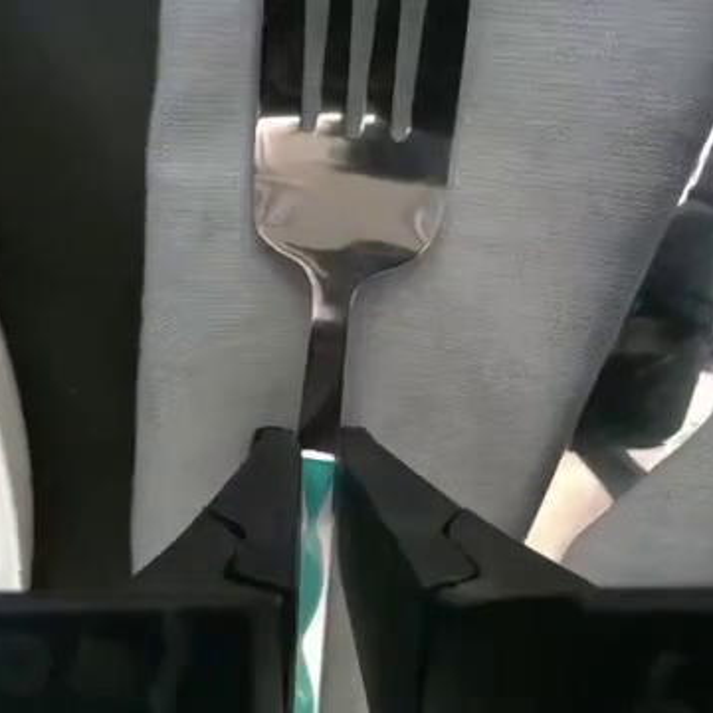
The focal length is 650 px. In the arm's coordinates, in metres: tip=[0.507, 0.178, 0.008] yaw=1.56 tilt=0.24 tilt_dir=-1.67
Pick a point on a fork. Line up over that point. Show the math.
Fork: at (353, 199)
Spot straight below the gripper: (331, 466)
Error right in the picture: about 0.002 m
Error up in the picture: about 0.044 m
Picture right, in the arm's axes = (cos(yaw), sin(yaw)) = (cos(1.56), sin(1.56)) = (0.011, 1.000)
Picture up, in the arm's axes = (-sin(yaw), cos(yaw)) = (-1.000, 0.011)
Move = error right * picture right + error up * picture up = 0.002 * (0.011, 1.000) + 0.044 * (-1.000, 0.011) = (-0.044, 0.002) m
Target = tip + move = (0.507, 0.178) + (-0.044, 0.002) = (0.463, 0.180) m
Distance to move = sqrt((-0.044)^2 + 0.002^2) = 0.044 m
Lined up before moving (within 0.02 m)? 0.044 >= 0.02, so no
